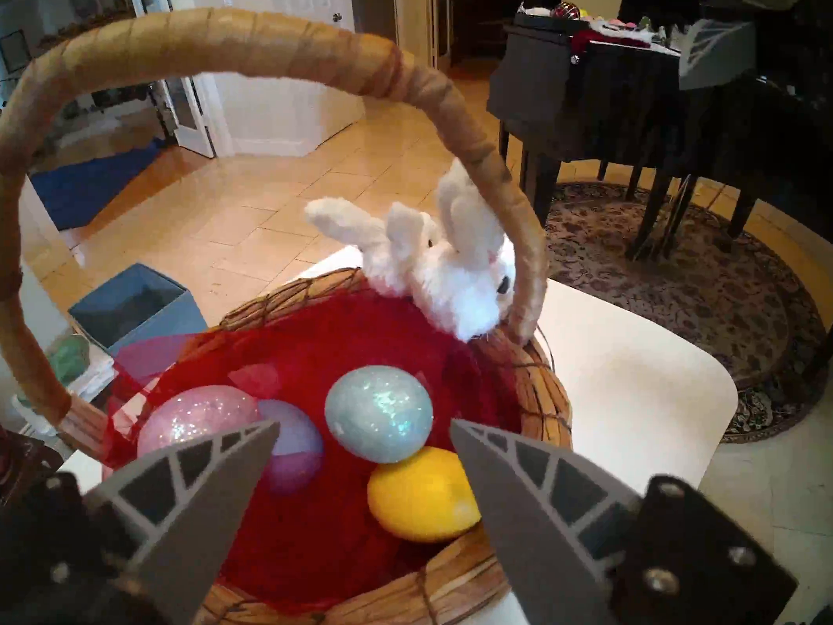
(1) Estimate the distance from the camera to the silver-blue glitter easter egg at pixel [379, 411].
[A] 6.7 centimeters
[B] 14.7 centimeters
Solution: [B] 14.7 centimeters
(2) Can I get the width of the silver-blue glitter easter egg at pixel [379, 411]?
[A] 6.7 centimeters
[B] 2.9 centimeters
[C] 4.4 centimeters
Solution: [C] 4.4 centimeters
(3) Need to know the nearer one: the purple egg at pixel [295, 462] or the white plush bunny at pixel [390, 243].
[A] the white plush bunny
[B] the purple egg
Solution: [B] the purple egg
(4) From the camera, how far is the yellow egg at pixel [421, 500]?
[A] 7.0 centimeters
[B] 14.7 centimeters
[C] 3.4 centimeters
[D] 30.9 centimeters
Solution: [B] 14.7 centimeters
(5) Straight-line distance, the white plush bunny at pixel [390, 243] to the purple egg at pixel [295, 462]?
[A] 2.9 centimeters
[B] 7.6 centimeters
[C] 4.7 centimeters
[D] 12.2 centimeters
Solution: [D] 12.2 centimeters
